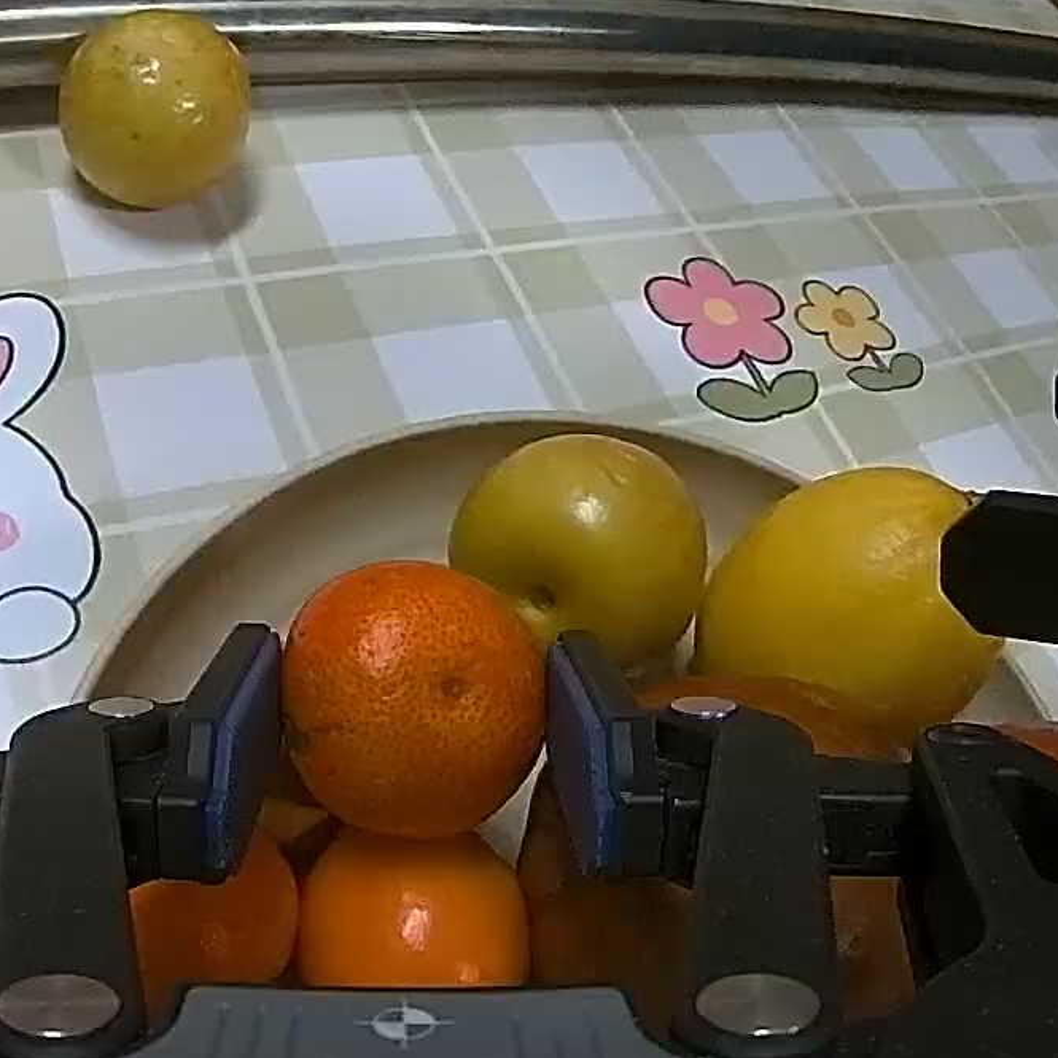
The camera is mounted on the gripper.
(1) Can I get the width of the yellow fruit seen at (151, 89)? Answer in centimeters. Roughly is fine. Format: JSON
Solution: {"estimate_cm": 5}
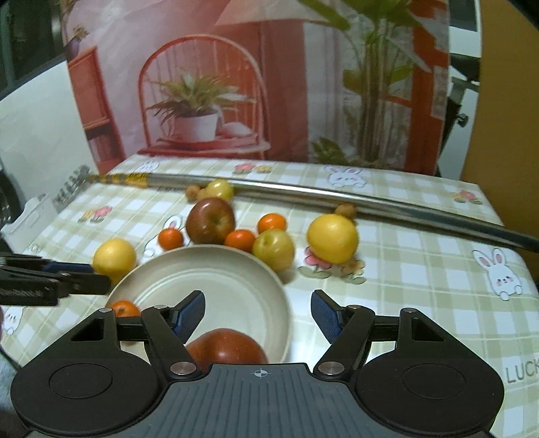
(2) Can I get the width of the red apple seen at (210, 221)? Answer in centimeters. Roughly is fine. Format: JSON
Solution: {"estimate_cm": 6}
